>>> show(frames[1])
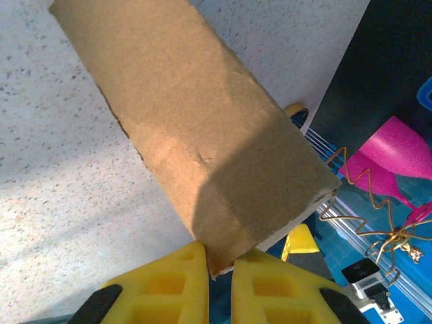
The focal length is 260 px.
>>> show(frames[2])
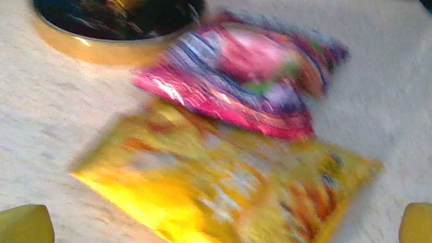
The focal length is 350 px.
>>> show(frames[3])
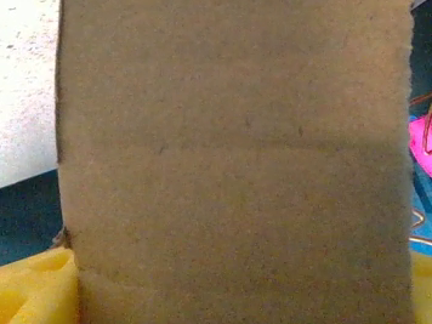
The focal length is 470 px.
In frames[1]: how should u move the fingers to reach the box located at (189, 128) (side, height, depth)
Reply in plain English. 0.011 m left, 0.040 m up and 0.024 m forward to get there.
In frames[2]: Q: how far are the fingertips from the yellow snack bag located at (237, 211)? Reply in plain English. The yellow snack bag located at (237, 211) is 0.083 m away.
